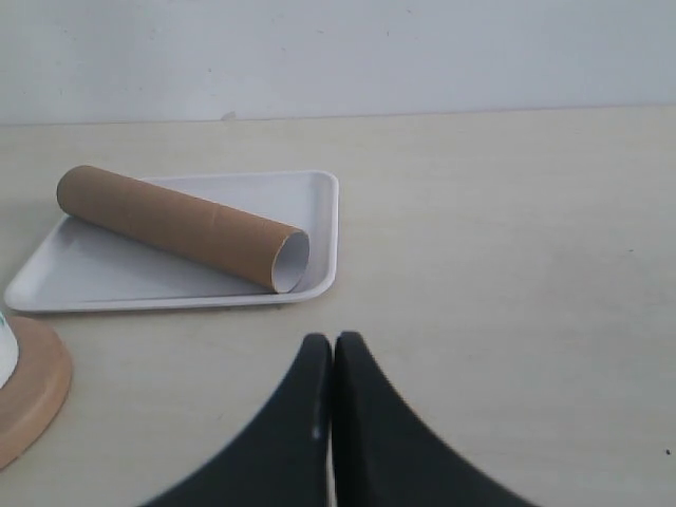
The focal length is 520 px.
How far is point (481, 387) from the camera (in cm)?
31.8
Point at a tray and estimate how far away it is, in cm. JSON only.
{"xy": [157, 281], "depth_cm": 42.7}
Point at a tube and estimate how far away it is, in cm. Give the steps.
Position in the image: (180, 225)
Edge pixels: (173, 252), (192, 195)
Span in the image = √((192 − 173)² + (252 − 195)²) = 60 px
Real span ≈ 4.9 cm
Depth = focal length × real span / span in the image = 520 × 4.9 / 60 = 42.5 cm
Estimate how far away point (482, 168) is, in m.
0.541
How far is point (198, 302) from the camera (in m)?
0.393
